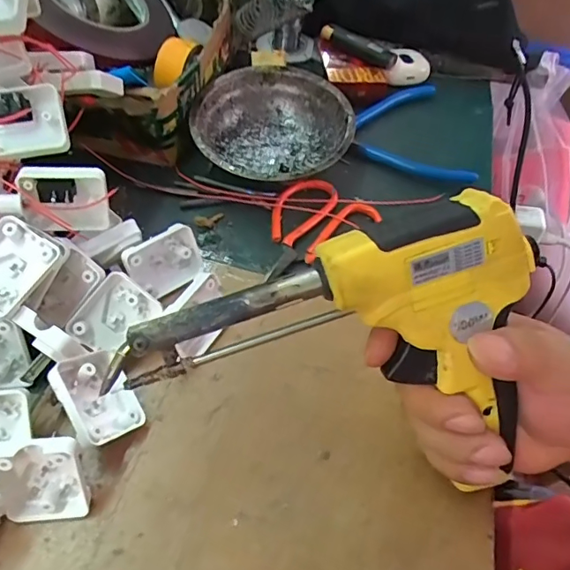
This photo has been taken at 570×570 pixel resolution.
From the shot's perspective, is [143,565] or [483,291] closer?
[483,291]

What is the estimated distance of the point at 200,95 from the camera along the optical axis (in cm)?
41.1

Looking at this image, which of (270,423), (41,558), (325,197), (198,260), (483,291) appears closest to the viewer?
(483,291)

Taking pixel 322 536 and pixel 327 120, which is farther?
pixel 327 120

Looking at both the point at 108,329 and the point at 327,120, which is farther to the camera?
the point at 327,120

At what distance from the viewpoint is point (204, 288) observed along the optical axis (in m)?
0.308

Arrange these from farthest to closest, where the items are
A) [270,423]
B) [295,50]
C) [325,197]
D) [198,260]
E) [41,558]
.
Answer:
[295,50]
[325,197]
[198,260]
[270,423]
[41,558]

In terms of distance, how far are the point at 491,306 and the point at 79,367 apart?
21.4 centimetres

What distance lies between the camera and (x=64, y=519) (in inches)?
9.91

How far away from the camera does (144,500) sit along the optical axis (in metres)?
0.262

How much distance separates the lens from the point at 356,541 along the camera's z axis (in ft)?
0.843

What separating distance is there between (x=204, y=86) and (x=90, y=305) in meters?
0.213

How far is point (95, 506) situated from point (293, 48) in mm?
458

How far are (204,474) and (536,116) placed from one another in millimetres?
504

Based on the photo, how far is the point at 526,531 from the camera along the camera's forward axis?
0.349 m

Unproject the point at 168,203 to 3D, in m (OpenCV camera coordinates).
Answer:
(-0.091, -0.064, 0.391)

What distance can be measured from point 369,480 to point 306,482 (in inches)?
1.35

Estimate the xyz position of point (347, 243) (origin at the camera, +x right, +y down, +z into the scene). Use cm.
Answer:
(2.6, -1.7, 20.8)

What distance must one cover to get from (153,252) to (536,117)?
17.46 inches

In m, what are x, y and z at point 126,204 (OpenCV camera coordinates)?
(-0.123, -0.063, 0.388)

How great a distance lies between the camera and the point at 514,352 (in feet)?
0.681

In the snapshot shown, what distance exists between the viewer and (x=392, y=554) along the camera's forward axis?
0.834ft

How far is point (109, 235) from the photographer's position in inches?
12.64
